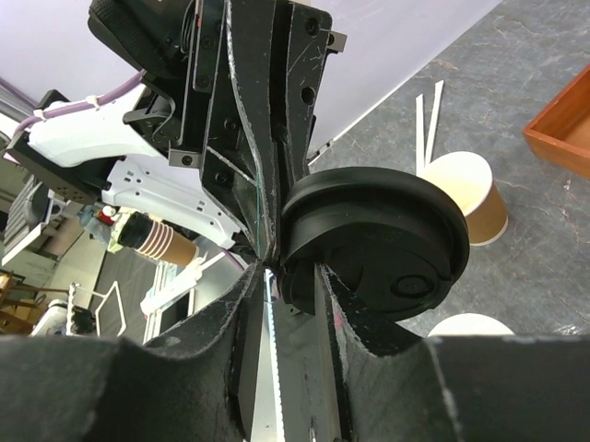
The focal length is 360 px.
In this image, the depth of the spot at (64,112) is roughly 0.38 meters.
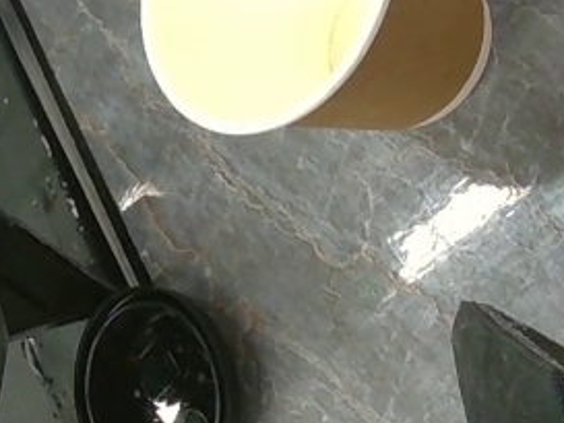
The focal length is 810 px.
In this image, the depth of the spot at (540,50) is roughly 0.27 meters.
